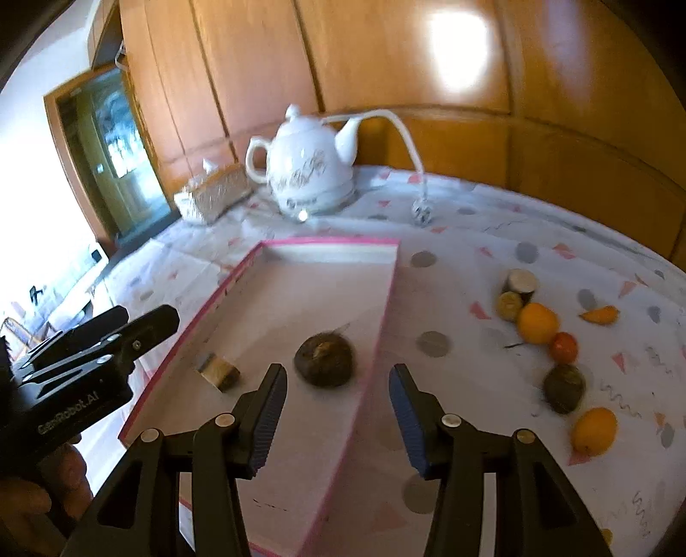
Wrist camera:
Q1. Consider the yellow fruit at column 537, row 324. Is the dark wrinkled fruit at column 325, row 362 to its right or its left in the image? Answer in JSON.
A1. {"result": "left"}

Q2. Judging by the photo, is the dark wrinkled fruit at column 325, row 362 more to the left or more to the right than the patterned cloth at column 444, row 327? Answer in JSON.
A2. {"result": "left"}

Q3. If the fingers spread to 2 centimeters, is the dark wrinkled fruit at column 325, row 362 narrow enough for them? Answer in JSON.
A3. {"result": false}

